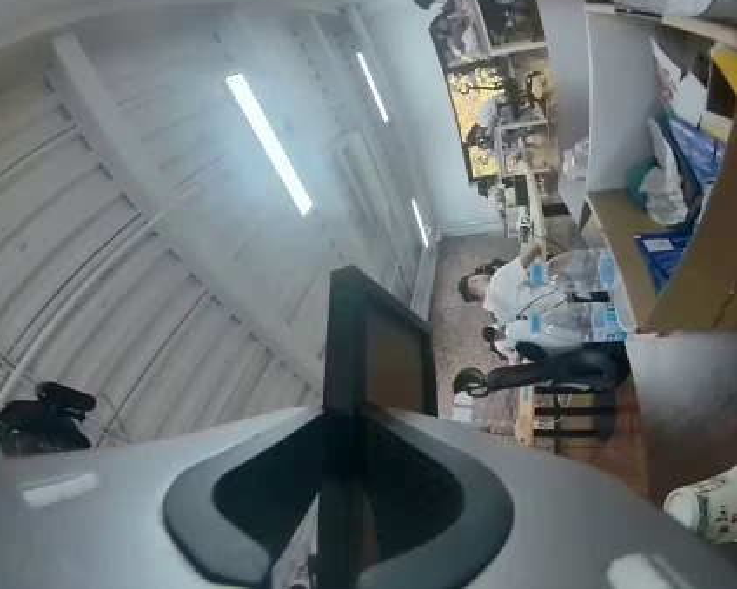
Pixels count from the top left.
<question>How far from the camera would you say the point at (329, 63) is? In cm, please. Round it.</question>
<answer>The camera is 292 cm from the point at (329, 63).</answer>
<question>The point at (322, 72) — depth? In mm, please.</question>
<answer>I'd say 3036 mm.</answer>
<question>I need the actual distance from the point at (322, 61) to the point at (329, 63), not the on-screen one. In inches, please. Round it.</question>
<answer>I'd say 4 in.</answer>
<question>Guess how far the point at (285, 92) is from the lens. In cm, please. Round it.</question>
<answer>Estimated at 252 cm.</answer>
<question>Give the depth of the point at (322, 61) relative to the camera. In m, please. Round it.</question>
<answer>2.91 m from the camera.</answer>
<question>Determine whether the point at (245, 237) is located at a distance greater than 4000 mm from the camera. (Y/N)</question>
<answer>N</answer>
